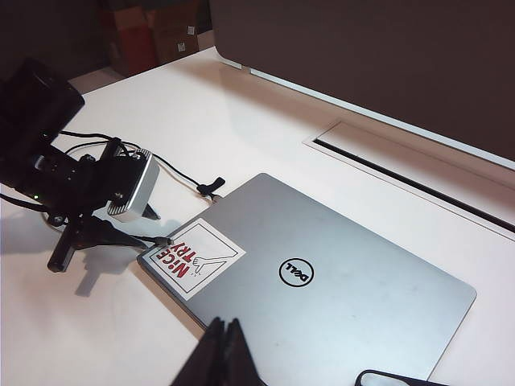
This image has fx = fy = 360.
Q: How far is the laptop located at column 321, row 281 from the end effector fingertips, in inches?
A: About 13.1 inches from the laptop located at column 321, row 281.
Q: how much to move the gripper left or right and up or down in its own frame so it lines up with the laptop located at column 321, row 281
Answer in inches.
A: Move 2.8 inches right and 8.7 inches down.
